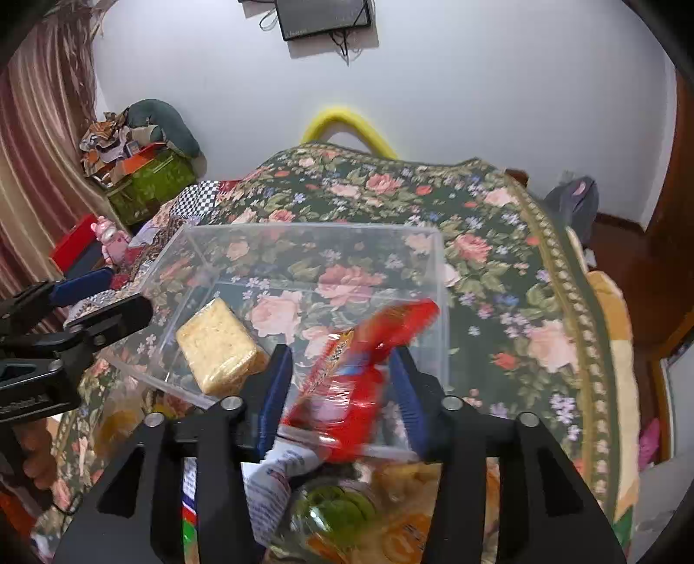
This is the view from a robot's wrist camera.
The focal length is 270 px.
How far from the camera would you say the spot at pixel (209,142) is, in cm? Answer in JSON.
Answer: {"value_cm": 130.8}
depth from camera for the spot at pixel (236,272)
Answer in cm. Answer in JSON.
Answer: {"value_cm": 28.7}
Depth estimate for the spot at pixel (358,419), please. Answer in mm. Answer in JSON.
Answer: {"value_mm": 121}
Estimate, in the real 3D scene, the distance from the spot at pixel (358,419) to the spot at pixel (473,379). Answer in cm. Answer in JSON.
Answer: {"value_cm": 11.5}
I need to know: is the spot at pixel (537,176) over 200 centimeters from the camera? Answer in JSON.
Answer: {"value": false}
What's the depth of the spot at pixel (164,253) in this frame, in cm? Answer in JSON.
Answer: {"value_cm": 22.4}
